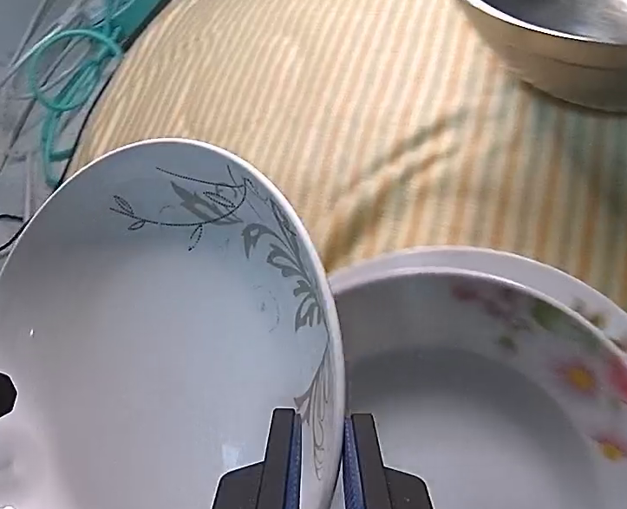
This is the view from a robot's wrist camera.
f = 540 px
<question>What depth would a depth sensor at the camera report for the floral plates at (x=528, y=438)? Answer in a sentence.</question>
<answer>Seen from the camera, the floral plates at (x=528, y=438) lies at a depth of 151 millimetres.</answer>
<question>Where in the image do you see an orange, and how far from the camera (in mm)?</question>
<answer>I can't spot any orange.</answer>
